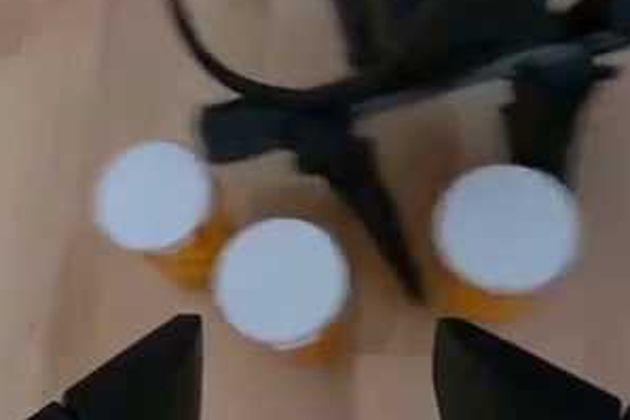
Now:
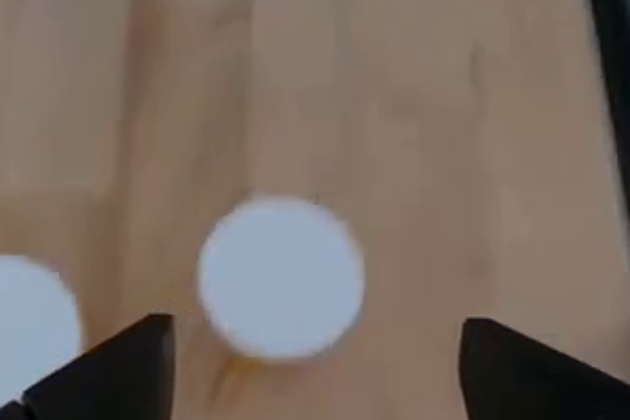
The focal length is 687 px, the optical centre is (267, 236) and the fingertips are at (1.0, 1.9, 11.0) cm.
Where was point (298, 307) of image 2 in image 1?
[523, 250]
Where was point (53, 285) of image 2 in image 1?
[323, 240]
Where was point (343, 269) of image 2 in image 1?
[561, 216]
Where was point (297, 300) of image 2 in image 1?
[523, 240]
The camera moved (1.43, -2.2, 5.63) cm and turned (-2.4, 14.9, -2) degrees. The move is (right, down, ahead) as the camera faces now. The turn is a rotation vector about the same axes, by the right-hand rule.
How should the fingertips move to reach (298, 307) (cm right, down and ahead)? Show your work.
In image 1: (523, 250)
Lens distortion: small
Without the rotation = (523, 250) rotated by (2.4, -14.9, 2) degrees = (333, 226)
Shift in y = 226 − 307 = -81 px
Pixels from centre = 226 − 236 = -10 px
Depth = (focal length × move down − pixels from centre × move ahead) / shift = (687 × (-2.2) − (-10) × 5.63) / (-81) = (-1511.4 − (-56.3)) / (-81) = -1455.1 / (-81) = 18.0 cm
Right of the camera = (x − centre x) × depth / focal length = (298 − 267) × 18.0 / 687 = 0.8 cm
Down from the camera = (y − centre y) × depth / focal length = (307 − 236) × 18.0 / 687 = 1.9 cm
From the fingertips = (right, down, depth) − fingertips = (0.8, 1.9, 18.0) − (1.0, 1.9, 11.0) = (-0.2, 0.0, 7.0) cm
Would the fingertips close on that exact spot? no
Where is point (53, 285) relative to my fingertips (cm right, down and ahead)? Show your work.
In image 1: (323, 240)
Lens distortion: small
Without the rotation = (323, 240) rotated by (2.4, -14.9, 2) degrees = (143, 210)
Shift in x = 143 − 53 = 90 px
Pixels from centre = 143 − 267 = -124 px
Depth = (focal length × move right − pixels from centre × move ahead) / shift = (687 × 1.43 − (-124) × 5.63) / 90 = (982.41 − (-698.12)) / 90 = 1680.53 / 90 = 18.7 cm
Right of the camera = (x − centre x) × depth / focal length = (53 − 267) × 18.7 / 687 = -5.8 cm
Down from the camera = (y − centre y) × depth / focal length = (285 − 236) × 18.7 / 687 = 1.3 cm
From the fingertips = (right, down, depth) − fingertips = (-5.8, 1.3, 18.7) − (1.0, 1.9, 11.0) = (-6.8, -0.6, 7.7) cm
Would the fingertips close on that exact spot? no
